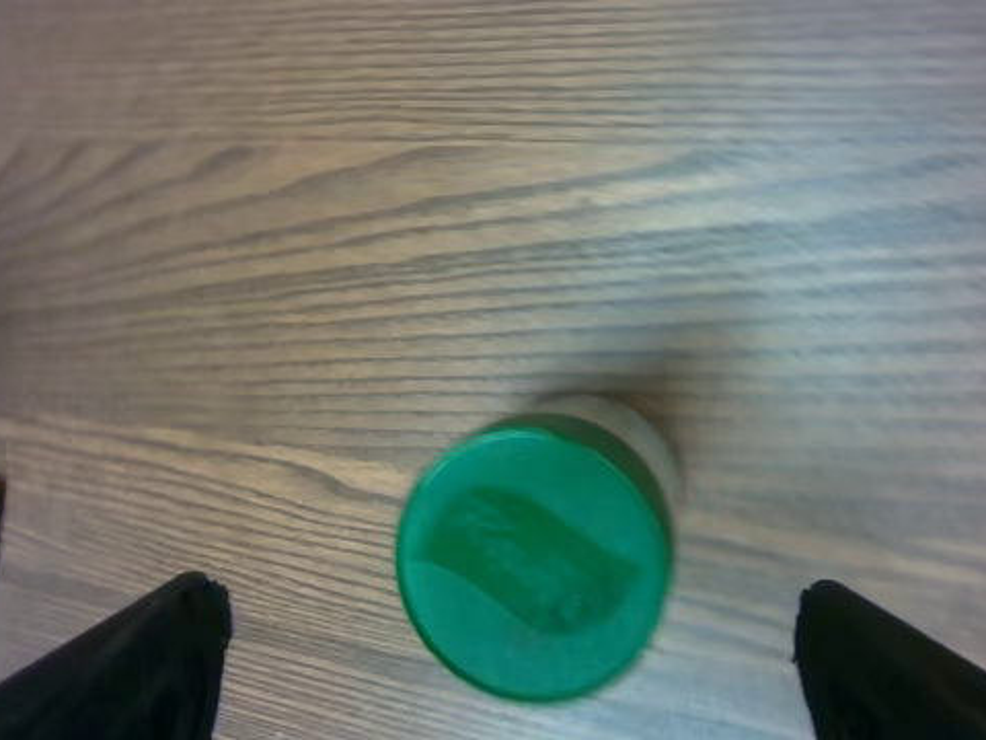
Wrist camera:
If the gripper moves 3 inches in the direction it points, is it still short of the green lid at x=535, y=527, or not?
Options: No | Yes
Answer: No
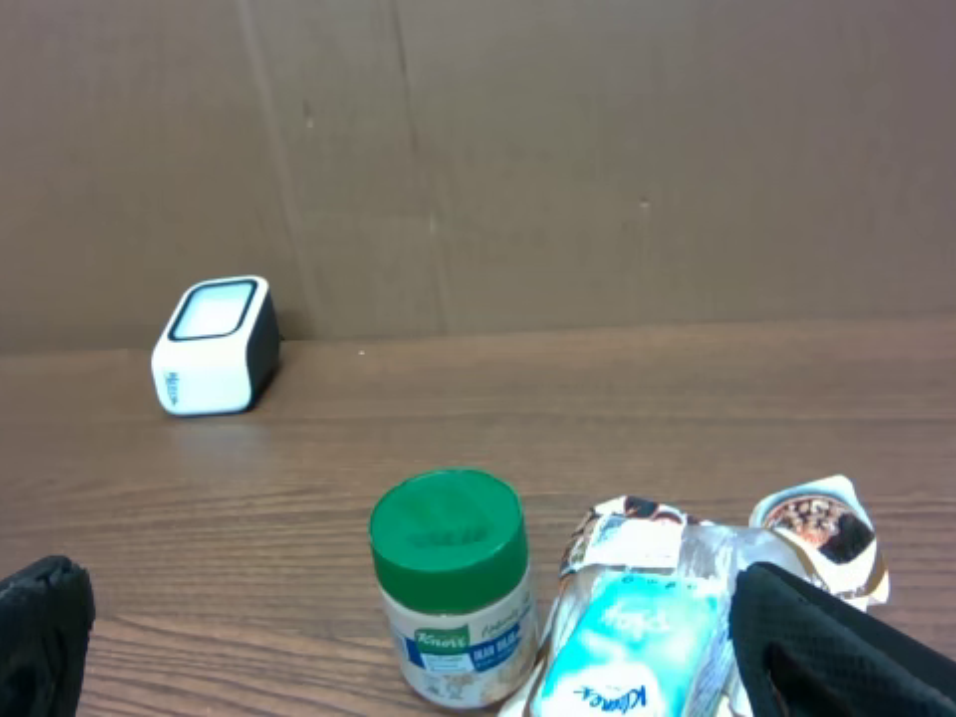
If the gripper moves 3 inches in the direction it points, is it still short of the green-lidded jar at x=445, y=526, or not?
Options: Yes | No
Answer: Yes
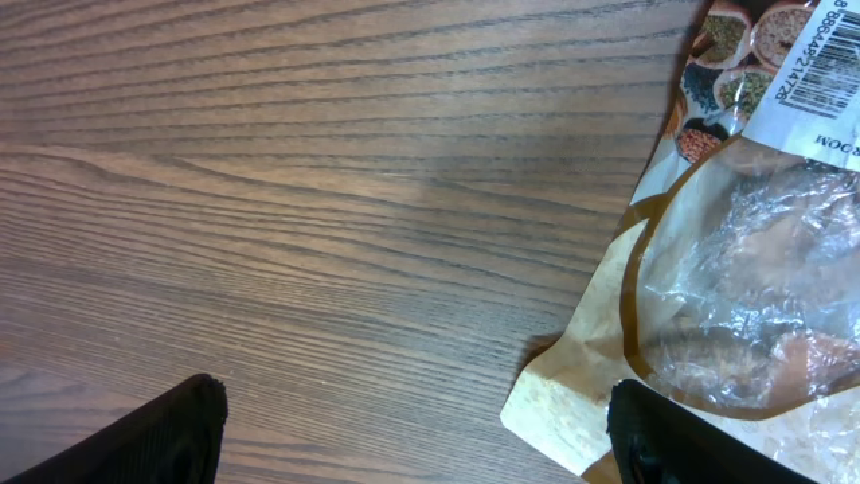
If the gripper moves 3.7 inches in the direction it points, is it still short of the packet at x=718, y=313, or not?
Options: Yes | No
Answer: No
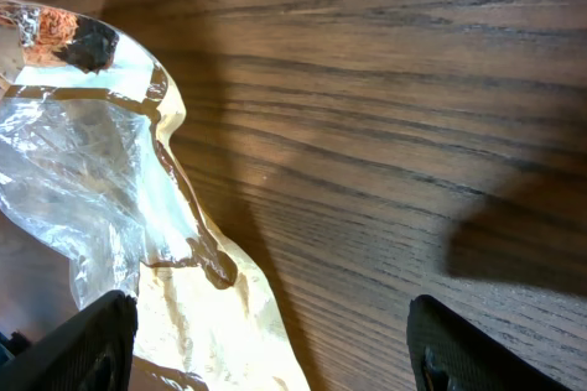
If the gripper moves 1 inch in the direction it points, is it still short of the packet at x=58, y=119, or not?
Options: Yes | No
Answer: Yes
